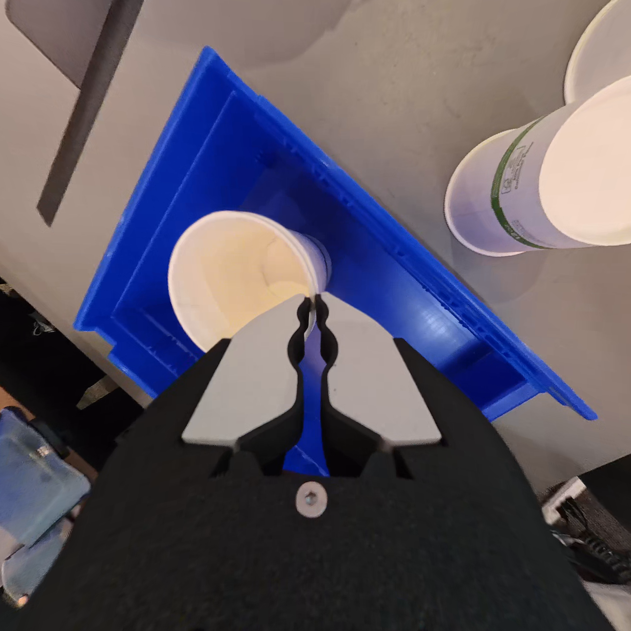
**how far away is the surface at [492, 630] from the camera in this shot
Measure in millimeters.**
36 millimeters

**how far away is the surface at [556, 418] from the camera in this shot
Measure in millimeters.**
246 millimeters

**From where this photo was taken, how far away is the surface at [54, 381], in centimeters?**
64.9 centimeters

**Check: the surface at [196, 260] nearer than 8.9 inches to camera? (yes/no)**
Yes

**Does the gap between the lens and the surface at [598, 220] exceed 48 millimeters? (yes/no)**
Yes

